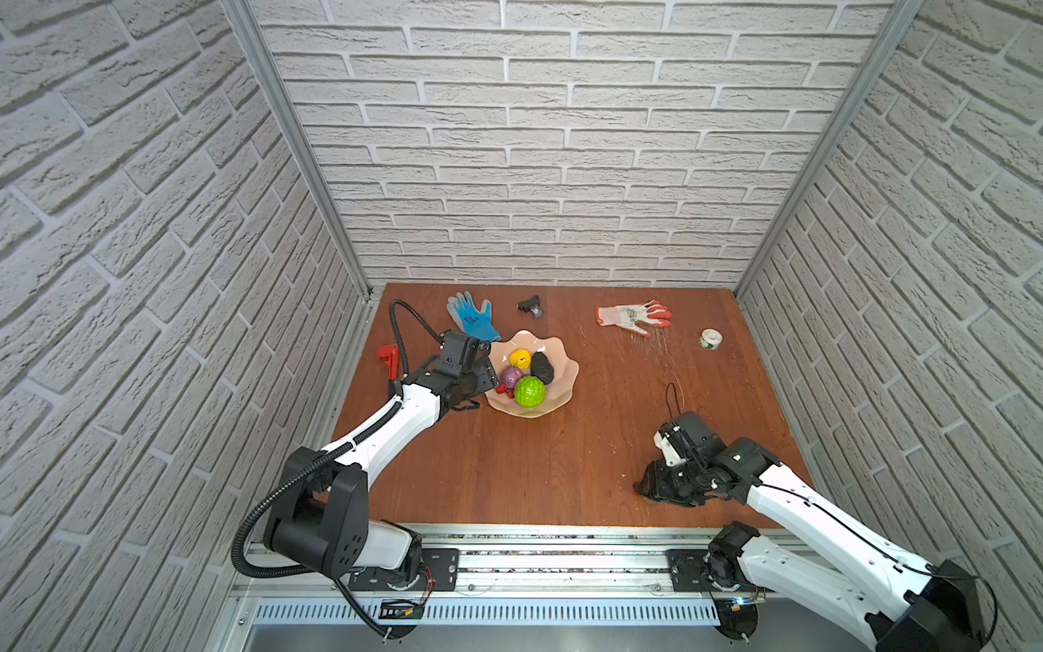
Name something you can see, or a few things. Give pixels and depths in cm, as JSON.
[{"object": "purple fake fruit", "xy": [511, 375], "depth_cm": 98.1}, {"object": "green bumpy fake fruit", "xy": [530, 391], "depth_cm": 92.3}, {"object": "dark fake avocado", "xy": [541, 368], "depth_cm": 98.8}, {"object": "red white work glove", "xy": [634, 317], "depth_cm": 118.1}, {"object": "white tape roll", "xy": [709, 339], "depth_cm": 110.6}]
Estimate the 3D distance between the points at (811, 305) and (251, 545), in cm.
134.7
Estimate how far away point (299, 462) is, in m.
0.44
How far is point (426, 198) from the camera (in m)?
1.04
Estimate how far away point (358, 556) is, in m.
0.47
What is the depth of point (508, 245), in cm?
115.9
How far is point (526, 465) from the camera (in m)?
0.89
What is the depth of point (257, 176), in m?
0.78
